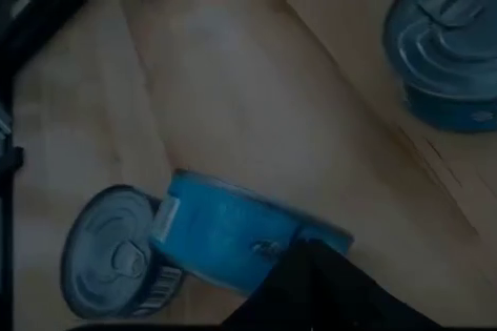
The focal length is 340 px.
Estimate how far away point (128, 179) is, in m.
0.276
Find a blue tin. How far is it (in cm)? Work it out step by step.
Position in the image: (224, 231)
Edge pixels: (230, 287), (266, 200)
Apparent size = sqrt((266 - 230)^2 + (287 - 200)^2) = 94 px
Actual size: about 3.2 cm
Depth = focal length * actual size / apparent size = 340 * 3.2 / 94 = 11.6 cm
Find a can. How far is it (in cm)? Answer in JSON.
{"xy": [488, 56], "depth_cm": 14.6}
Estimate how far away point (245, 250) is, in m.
0.114
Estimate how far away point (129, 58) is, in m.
0.337
